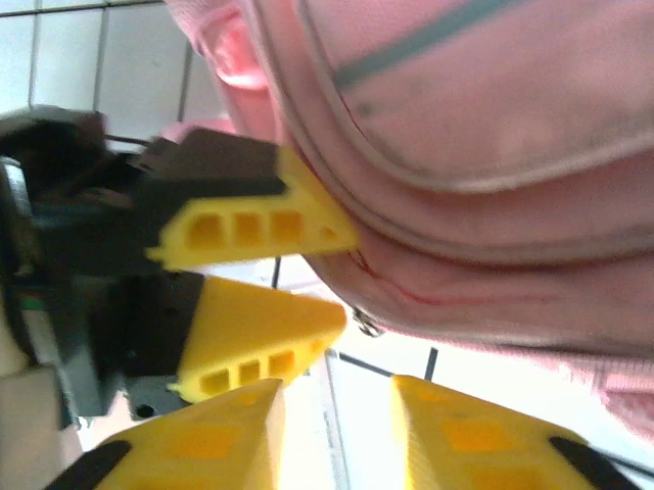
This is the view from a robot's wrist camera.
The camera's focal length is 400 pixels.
what depth is the spot at pixel (555,145) at
Roughly is fine. Reply in plain English.
The z-distance from the camera to the spot at pixel (555,145) is 11 centimeters.
what depth is the spot at pixel (577,343) at
Roughly is fine. Reply in plain English.
The z-distance from the camera to the spot at pixel (577,343) is 10 centimeters.
what depth is the spot at pixel (341,16) at
Roughly is fine. Reply in plain English.
The z-distance from the camera to the spot at pixel (341,16) is 14 centimeters.
what depth is the spot at pixel (229,166) at
Roughly is fine. Reply in plain English.
The z-distance from the camera to the spot at pixel (229,166) is 11 centimeters.
what depth is the spot at pixel (480,300) at
Roughly is fine. Reply in plain English.
The z-distance from the camera to the spot at pixel (480,300) is 12 centimeters.
what depth is the spot at pixel (98,272) at
Roughly is fine. Reply in plain English.
The z-distance from the camera to the spot at pixel (98,272) is 10 centimeters.
Compute the depth of the spot at pixel (111,263) in camera coordinates. Roughly is fine. Reply in plain English.
The image puts the spot at pixel (111,263) at a depth of 10 centimeters.
